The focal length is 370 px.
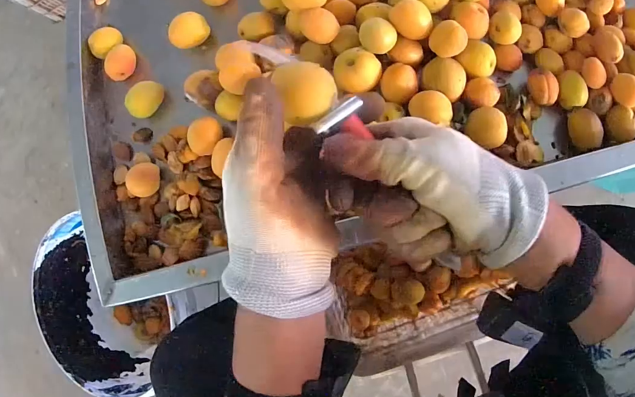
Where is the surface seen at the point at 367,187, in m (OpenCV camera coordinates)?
(0.030, -0.006, 0.223)

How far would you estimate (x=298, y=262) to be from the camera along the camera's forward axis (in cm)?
20.9

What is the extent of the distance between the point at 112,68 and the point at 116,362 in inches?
21.29

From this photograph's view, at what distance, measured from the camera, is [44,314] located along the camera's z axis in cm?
50.6

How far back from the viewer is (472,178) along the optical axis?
0.190 meters

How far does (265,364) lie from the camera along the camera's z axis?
216 millimetres

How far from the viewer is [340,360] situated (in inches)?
11.04

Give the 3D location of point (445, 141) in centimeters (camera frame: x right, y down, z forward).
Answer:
(7.2, -3.2, 19.9)

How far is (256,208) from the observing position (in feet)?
0.635

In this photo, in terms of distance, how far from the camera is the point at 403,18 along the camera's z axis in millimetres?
311

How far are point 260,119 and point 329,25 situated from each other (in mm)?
187

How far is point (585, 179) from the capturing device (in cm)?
28.3

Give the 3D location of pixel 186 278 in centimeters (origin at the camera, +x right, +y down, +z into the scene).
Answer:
(-12.3, 7.4, 33.0)

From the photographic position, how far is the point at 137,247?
381mm
